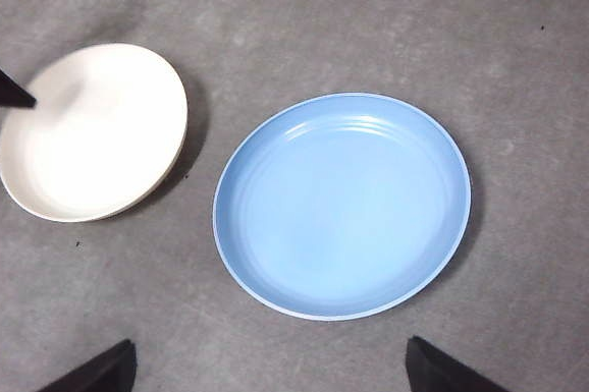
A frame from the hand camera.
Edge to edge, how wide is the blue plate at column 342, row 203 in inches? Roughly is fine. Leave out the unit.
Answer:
8
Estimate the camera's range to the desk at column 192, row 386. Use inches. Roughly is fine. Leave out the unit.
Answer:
14
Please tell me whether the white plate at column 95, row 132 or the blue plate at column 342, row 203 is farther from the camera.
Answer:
white plate
